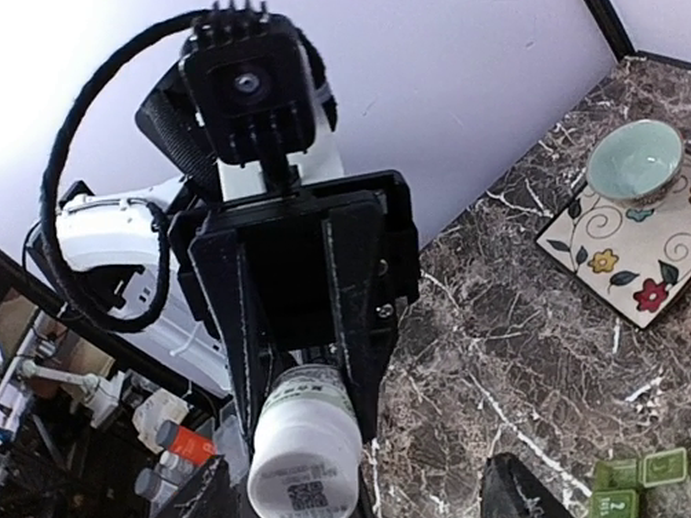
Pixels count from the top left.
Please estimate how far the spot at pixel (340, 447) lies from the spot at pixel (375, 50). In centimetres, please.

63.1 cm

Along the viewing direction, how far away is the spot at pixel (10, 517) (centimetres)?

232.2 cm

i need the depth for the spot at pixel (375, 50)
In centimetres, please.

63.3 cm

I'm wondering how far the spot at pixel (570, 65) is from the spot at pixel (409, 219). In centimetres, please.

68.6 cm

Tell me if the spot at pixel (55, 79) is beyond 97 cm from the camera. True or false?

false

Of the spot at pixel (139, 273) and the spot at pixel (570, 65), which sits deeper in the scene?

the spot at pixel (570, 65)

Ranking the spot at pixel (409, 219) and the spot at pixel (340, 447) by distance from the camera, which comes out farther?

the spot at pixel (409, 219)

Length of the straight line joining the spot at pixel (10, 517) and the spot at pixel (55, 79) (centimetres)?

326.6 cm

